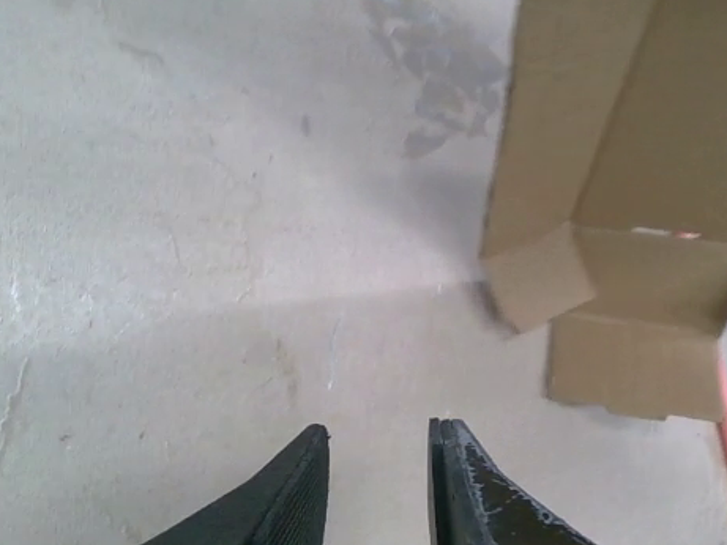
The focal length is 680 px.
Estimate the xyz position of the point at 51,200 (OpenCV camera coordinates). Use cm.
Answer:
(-9.9, -2.3, 22.8)

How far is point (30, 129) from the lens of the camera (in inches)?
9.20

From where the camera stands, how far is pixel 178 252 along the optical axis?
245 millimetres

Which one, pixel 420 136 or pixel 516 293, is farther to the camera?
pixel 420 136

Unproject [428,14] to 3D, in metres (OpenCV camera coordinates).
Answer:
(0.036, -0.140, 0.376)

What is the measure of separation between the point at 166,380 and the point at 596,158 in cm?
17.1

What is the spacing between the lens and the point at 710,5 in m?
0.186

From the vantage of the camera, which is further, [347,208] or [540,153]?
[347,208]

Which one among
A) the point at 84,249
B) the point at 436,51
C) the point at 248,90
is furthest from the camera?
the point at 436,51

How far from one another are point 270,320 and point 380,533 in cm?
8.9

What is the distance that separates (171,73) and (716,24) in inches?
7.58

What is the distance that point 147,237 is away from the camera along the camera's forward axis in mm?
241

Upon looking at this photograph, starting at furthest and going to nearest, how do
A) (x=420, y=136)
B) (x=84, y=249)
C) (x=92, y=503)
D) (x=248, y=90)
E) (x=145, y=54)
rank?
(x=420, y=136), (x=248, y=90), (x=145, y=54), (x=84, y=249), (x=92, y=503)

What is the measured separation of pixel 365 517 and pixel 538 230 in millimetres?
139

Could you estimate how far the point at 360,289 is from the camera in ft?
0.930

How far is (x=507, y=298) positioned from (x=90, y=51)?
192mm

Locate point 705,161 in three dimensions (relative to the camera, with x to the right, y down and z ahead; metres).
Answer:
(0.125, -0.041, 0.240)

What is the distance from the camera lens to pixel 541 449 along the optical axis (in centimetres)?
30.7

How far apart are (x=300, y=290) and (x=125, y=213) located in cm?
6.8

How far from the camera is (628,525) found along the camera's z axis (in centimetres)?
32.0

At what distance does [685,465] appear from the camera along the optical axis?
364 millimetres

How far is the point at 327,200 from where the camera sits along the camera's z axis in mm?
290

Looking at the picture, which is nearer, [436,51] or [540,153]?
[540,153]
